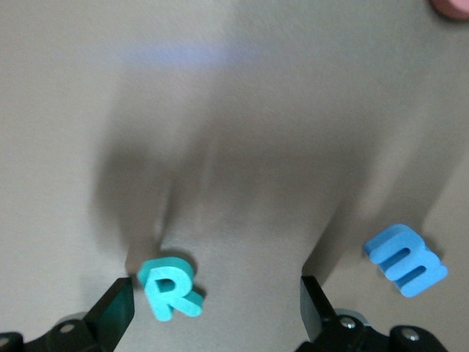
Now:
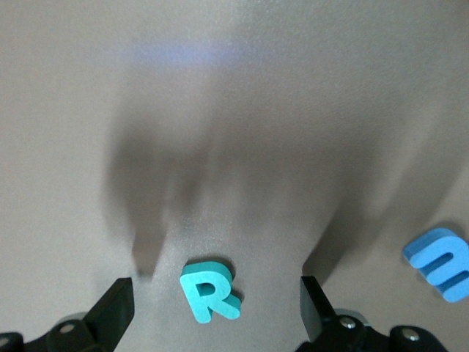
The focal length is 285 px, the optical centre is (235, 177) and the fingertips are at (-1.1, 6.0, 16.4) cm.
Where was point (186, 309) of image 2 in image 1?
[147, 306]
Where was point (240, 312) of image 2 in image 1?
[202, 309]
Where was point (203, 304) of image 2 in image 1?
[163, 301]
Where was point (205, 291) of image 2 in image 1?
[165, 287]
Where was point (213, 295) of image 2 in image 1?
[174, 292]
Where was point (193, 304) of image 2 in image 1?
[153, 301]
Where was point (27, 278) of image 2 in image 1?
out of view
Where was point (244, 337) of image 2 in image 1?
[207, 336]
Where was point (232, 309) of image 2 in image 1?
[193, 306]
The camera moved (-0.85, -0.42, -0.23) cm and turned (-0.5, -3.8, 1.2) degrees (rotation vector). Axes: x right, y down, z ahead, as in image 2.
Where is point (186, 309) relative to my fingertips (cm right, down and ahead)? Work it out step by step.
Same point in image 1: (147, 306)
Lens distortion: small
With the camera's turn undone = (147, 306) rotated by (0.5, 3.8, -1.2) degrees = (170, 302)
Disparity in x = 170 - 186 = -16 px
Pixels from centre = 170 - 235 = -65 px
Depth = (focal length * move right - pixels from centre * move ahead) / disparity = (285 * (-0.85) - (-65) * (-0.23)) / (-16) = (-242.25 - 14.95) / (-16) = -257.2 / (-16) = 16.1 cm
Right of the camera = (x - centre x) * depth / focal length = (186 - 235) * 16.1 / 285 = -2.8 cm
Down from the camera = (y - centre y) * depth / focal length = (309 - 177) * 16.1 / 285 = 7.5 cm
From the fingertips = (right, down, depth) - fingertips = (-2.8, 7.5, 16.1) - (-1.1, 6.0, 16.4) = (-1.7, 1.5, -0.3) cm
Between the fingers? maybe
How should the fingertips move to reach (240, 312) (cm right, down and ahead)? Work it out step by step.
Same point in image 1: (202, 309)
Lens distortion: small
With the camera's turn undone = (202, 309) rotated by (0.5, 3.8, -1.2) degrees = (224, 306)
Disparity in x = 224 - 240 = -16 px
Pixels from centre = 224 - 235 = -11 px
Depth = (focal length * move right - pixels from centre * move ahead) / disparity = (285 * (-0.85) - (-11) * (-0.23)) / (-16) = (-242.25 - 2.53) / (-16) = -244.78 / (-16) = 15.3 cm
Right of the camera = (x - centre x) * depth / focal length = (240 - 235) * 15.3 / 285 = 0.3 cm
Down from the camera = (y - centre y) * depth / focal length = (312 - 177) * 15.3 / 285 = 7.2 cm
From the fingertips = (right, down, depth) - fingertips = (0.3, 7.2, 15.3) - (-1.1, 6.0, 16.4) = (1.4, 1.2, -1.1) cm
Between the fingers? maybe
